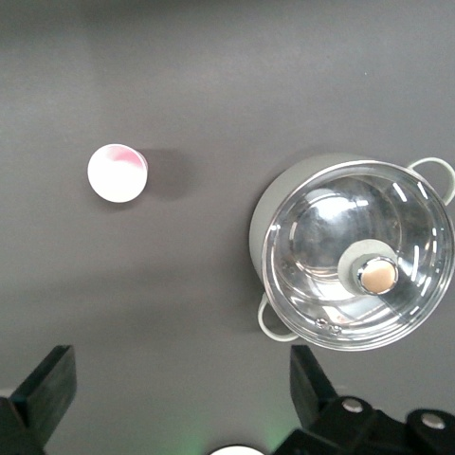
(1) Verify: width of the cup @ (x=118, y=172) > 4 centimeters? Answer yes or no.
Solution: yes
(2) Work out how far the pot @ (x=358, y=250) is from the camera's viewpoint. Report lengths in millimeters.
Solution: 418 millimeters
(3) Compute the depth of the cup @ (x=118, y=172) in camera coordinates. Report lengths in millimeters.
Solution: 524 millimeters
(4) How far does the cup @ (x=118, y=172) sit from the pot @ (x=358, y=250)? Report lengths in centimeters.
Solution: 33.4 centimeters
